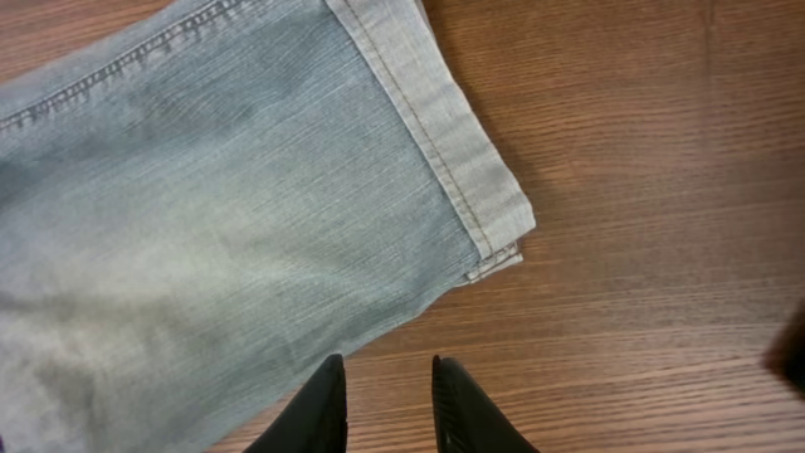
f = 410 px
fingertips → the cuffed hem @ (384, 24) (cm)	19.0
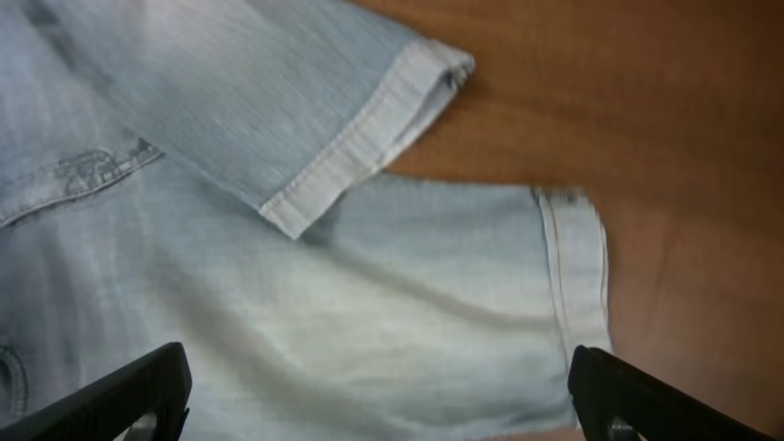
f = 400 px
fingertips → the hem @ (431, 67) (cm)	26.7
